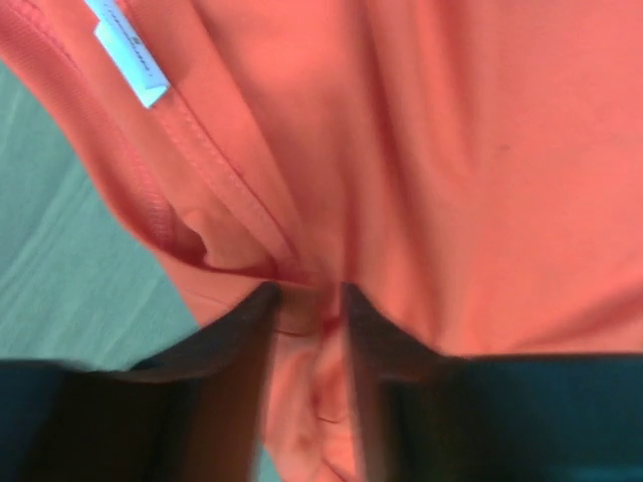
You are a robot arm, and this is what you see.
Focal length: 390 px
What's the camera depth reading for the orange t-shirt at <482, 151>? By my estimate, the orange t-shirt at <482, 151> is 14.4cm from the camera.
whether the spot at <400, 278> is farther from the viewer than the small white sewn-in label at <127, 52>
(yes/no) Yes.
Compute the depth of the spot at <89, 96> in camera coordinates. The depth at the spot at <89, 96> is 13.7cm.
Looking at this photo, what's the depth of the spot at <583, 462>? Looking through the camera, the spot at <583, 462> is about 2.9cm away.
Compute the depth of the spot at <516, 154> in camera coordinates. The estimated depth of the spot at <516, 154> from the camera is 14.5cm.
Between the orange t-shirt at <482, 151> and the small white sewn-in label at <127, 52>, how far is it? The orange t-shirt at <482, 151> lies at a distance from the small white sewn-in label at <127, 52> of about 12.5cm.
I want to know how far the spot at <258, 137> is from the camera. The depth at the spot at <258, 137> is 14.6cm.
